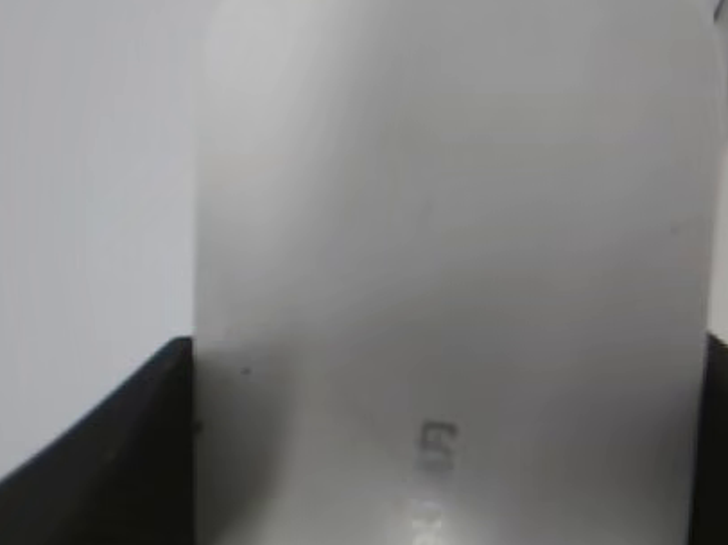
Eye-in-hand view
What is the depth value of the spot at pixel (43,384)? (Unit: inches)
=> That's 12.2 inches.
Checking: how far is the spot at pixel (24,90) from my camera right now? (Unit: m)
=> 0.294 metres or so.
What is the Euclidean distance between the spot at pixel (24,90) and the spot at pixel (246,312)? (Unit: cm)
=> About 21.8 centimetres, straight-line.
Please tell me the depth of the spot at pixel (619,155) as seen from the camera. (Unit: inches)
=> Maybe 3.9 inches.
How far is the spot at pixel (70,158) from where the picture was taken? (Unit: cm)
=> Its depth is about 29.7 centimetres.
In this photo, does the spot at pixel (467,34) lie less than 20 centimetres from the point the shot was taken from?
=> Yes.
